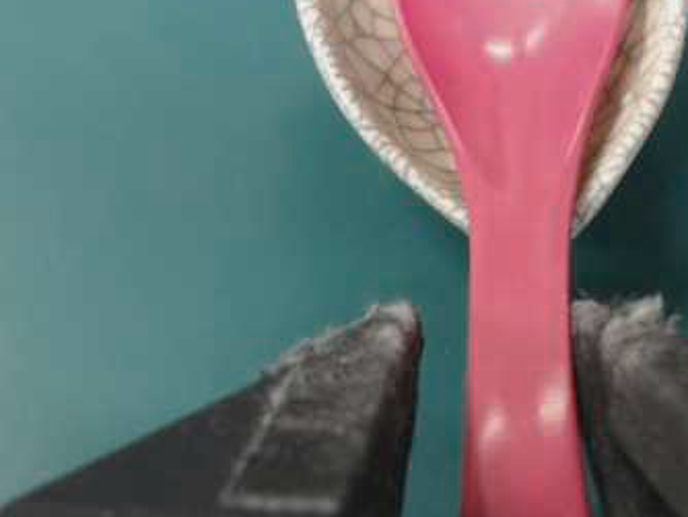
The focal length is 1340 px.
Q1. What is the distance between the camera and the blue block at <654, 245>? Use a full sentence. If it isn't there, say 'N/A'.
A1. N/A

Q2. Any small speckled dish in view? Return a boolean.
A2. true

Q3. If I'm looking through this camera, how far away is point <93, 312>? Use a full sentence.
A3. By my estimate, point <93, 312> is 0.211 meters from the camera.

